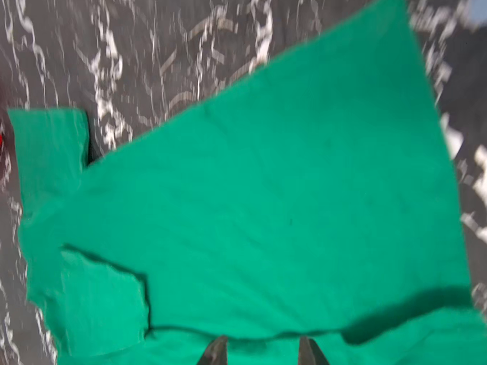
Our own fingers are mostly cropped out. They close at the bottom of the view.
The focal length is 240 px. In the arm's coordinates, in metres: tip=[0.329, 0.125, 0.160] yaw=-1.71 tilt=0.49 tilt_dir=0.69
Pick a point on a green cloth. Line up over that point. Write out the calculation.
Green cloth: pixel (269, 223)
Where the gripper would land: (321, 249)
Gap right in the picture ≈ -0.052 m
Gap up in the picture ≈ 0.020 m
Picture right, in the arm's axes = (cos(yaw), sin(yaw)) = (cos(-1.71), sin(-1.71)) = (-0.139, -0.990)
Picture up, in the arm's axes = (-sin(yaw), cos(yaw)) = (0.990, -0.139)
Move = gap right * picture right + gap up * picture up = -0.052 * (-0.139, -0.990) + 0.020 * (0.990, -0.139) = (0.027, 0.049) m
Target = tip + move = (0.329, 0.125) + (0.027, 0.049) = (0.356, 0.174) m
Distance to move = sqrt(0.027^2 + 0.049^2) = 0.056 m
Lined up to begin with (within 0.02 m)? 0.056 >= 0.02, so no
